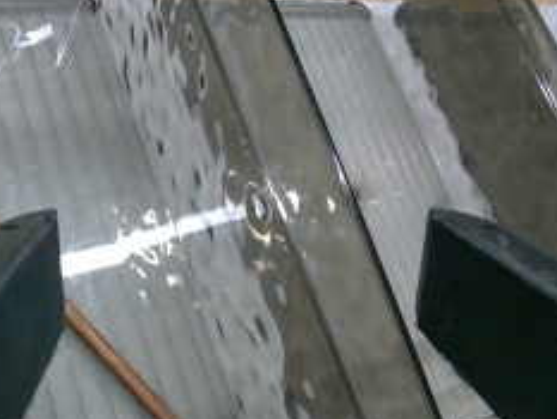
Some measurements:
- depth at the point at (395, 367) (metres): 0.177
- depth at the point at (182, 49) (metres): 0.192
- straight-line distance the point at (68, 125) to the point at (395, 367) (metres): 0.161
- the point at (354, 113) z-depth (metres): 0.314
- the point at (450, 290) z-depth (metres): 0.096
